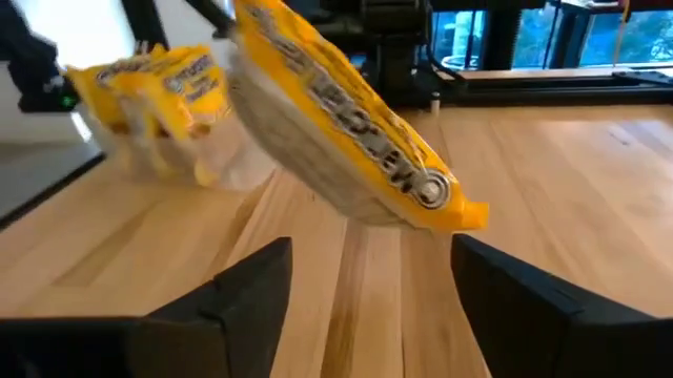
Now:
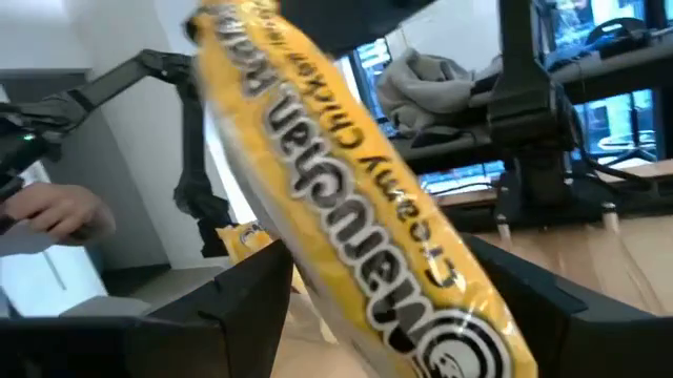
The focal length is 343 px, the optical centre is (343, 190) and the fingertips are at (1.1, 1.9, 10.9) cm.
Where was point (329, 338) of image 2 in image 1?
[203, 181]
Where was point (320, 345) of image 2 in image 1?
[189, 188]
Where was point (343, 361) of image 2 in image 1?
[213, 198]
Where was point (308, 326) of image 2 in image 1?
[178, 171]
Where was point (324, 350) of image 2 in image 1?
[194, 191]
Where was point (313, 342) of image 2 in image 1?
[182, 185]
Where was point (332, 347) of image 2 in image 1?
[204, 188]
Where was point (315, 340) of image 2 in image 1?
[185, 183]
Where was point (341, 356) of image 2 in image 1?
[211, 195]
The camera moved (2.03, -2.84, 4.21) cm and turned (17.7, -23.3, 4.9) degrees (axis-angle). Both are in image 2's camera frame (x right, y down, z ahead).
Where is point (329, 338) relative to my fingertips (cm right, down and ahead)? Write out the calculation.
Match in image 1: (203, 181)
Lens distortion: small
Corrected for the turn = (203, 181) rotated by (-17.7, 23.3, -4.9) degrees = (352, 293)
Parallax in y = 293 − 338 = -45 px
Pixels from centre = 293 − 190 = 103 px
Depth = (focal length × move down − pixels from centre × move ahead) / parallax = (343 × (-2.84) − 103 × 4.21) / (-45) = (-974.12 − 433.63) / (-45) = -1407.75 / (-45) = 31.3 cm
Right of the camera ≈ -1.3 cm
Down from the camera ≈ 13.7 cm
Offset = (right, down, depth) − fingertips = (-1.3, 13.7, 31.3) − (1.1, 1.9, 10.9) = (-2.4, 11.8, 20.4) cm
Would closing now pinch that exact spot? no
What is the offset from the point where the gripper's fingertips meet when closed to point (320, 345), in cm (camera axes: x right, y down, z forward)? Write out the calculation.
Match in image 1: (189, 188)
Lens distortion: small
Corrected for the turn = (189, 188) rotated by (-17.7, 23.3, -4.9) degrees = (340, 301)
Parallax in y = 301 − 345 = -44 px
Pixels from centre = 301 − 190 = 111 px
Depth = (focal length × move down − pixels from centre × move ahead) / parallax = (343 × (-2.84) − 111 × 4.21) / (-44) = (-974.12 − 467.31) / (-44) = -1441.43 / (-44) = 32.8 cm
Right of the camera ≈ -2.2 cm
Down from the camera ≈ 15.0 cm
Offset = (right, down, depth) − fingertips = (-2.2, 15.0, 32.8) − (1.1, 1.9, 10.9) = (-3.3, 13.1, 21.9) cm
Would closing now pinch that exact spot? no
